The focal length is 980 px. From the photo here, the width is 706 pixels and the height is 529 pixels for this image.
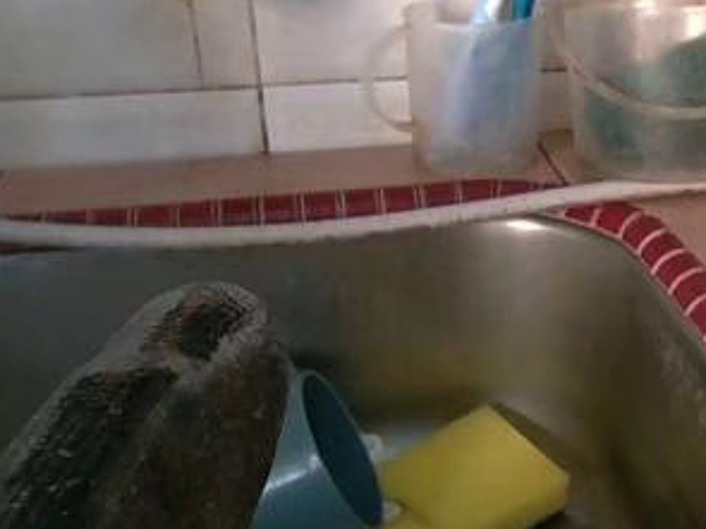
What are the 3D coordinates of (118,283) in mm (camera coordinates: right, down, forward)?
(-106, 9, 468)

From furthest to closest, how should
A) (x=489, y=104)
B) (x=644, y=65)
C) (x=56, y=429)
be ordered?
1. (x=489, y=104)
2. (x=644, y=65)
3. (x=56, y=429)

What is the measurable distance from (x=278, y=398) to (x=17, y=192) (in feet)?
1.42

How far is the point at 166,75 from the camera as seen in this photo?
522 mm

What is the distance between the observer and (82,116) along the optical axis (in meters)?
0.53

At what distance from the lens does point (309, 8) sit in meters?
0.51

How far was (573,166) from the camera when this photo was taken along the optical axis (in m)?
0.48

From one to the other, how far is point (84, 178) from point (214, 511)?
45.4 centimetres

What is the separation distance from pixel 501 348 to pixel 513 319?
0.02 meters

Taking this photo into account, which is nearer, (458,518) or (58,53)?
(458,518)

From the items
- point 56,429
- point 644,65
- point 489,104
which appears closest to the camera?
point 56,429

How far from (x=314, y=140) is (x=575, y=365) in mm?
189

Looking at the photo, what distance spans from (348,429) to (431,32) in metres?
0.20

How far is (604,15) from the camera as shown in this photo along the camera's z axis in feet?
1.40

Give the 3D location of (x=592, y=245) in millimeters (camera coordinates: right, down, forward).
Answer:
(113, -9, 448)

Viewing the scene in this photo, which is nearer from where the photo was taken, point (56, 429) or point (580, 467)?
point (56, 429)

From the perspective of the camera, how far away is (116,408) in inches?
2.98

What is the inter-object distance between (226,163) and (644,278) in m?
0.23

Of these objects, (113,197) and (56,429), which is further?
(113,197)

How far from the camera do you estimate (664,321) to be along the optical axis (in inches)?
15.38

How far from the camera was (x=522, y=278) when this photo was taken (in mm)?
473

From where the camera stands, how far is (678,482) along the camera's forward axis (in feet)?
1.25

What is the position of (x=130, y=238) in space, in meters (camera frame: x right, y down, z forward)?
(-0.098, -0.012, 0.457)
